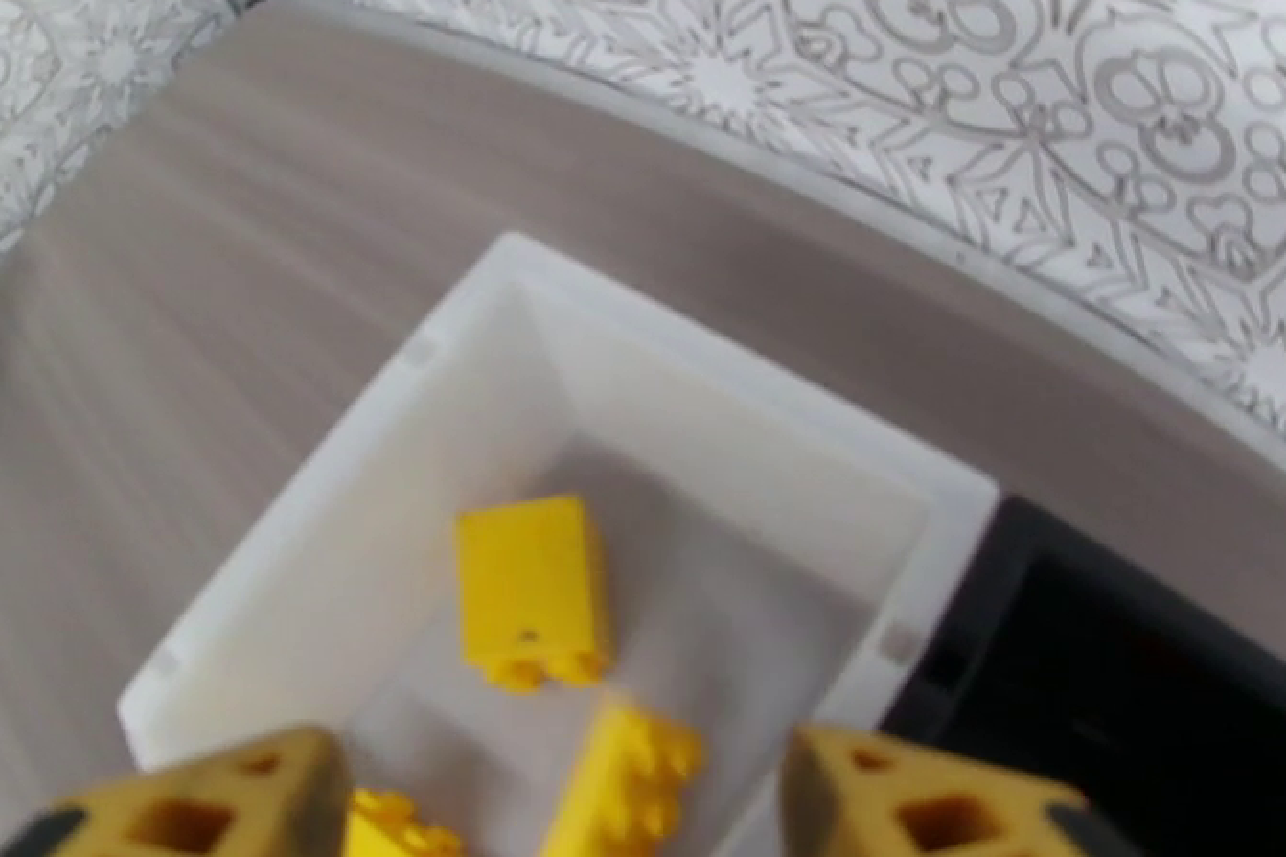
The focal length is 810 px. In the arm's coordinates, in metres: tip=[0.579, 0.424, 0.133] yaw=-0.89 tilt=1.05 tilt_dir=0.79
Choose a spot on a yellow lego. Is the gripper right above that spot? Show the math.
Yellow lego: pixel (639, 760)
Spot straight below the gripper: (662, 791)
Error right in the image ≈ -0.004 m
Error up in the image ≈ 0.007 m
Image right, in the arm's axes = (cos(yaw), sin(yaw)) = (cos(-0.89), sin(-0.89)) = (0.629, -0.777)
Image up, in the arm's axes = (-sin(yaw), cos(yaw)) = (0.777, 0.629)
Move = error right * image right + error up * image up = -0.004 * (0.629, -0.777) + 0.007 * (0.777, 0.629) = (0.003, 0.008) m
Goal = tip + move = (0.579, 0.424) + (0.003, 0.008) = (0.582, 0.432) m
Distance to move = sqrt(0.003^2 + 0.008^2) = 0.009 m
Lined up (within 0.02 m)? 0.009 < 0.02, so yes
